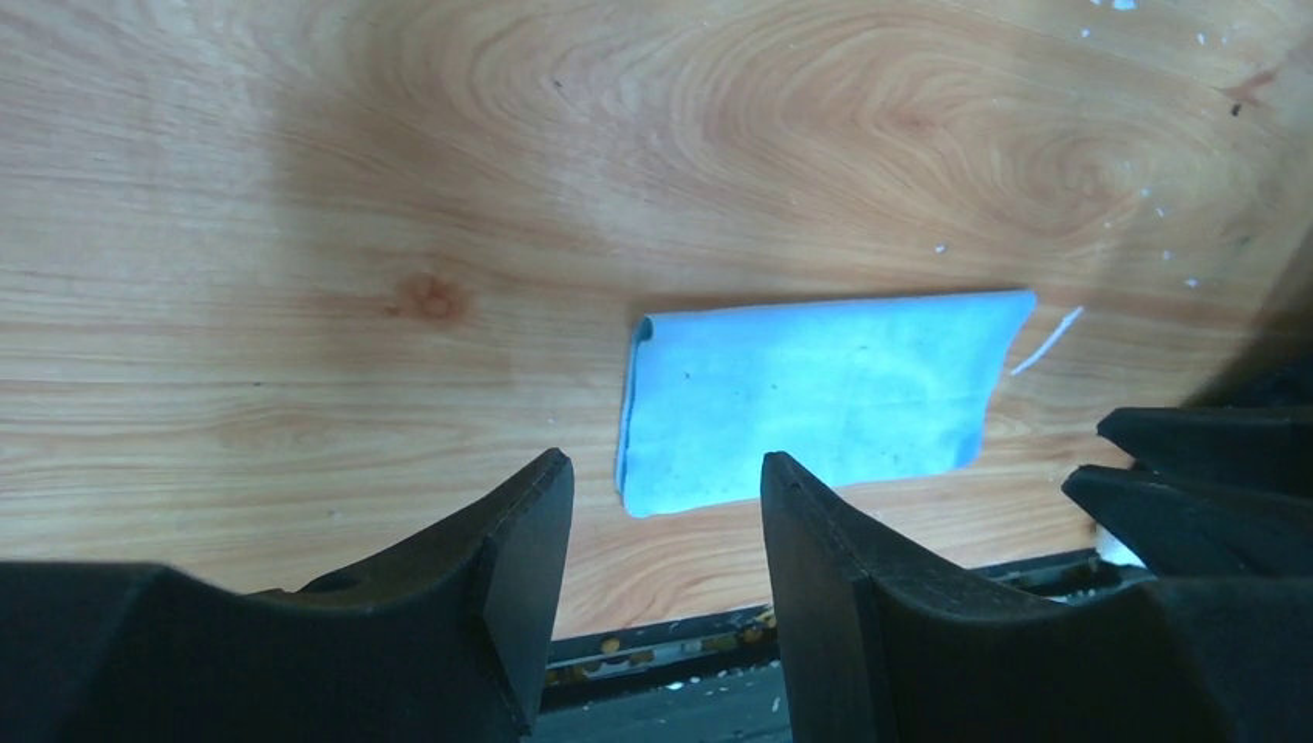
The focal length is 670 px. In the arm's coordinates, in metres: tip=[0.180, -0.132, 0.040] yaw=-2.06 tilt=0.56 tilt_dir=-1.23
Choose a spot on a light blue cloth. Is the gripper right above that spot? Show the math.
Light blue cloth: pixel (841, 383)
Where the gripper would land: (616, 393)
Gap right in the image ≈ 0.072 m
Gap up in the image ≈ -0.010 m
Image right, in the arm's axes = (cos(yaw), sin(yaw)) = (cos(-2.06), sin(-2.06)) = (-0.470, -0.883)
Image up, in the arm's axes = (-sin(yaw), cos(yaw)) = (0.883, -0.470)
Move = gap right × image right + gap up × image up = 0.072 × (-0.470, -0.883) + (-0.010) × (0.883, -0.470) = (-0.043, -0.059) m
Goal = tip + move = (0.180, -0.132) + (-0.043, -0.059) = (0.137, -0.191) m
Length of the move = √((-0.043)² + (-0.059)²) = 0.073 m
Lined up (within 0.02 m)? 0.073 ≥ 0.02, so no
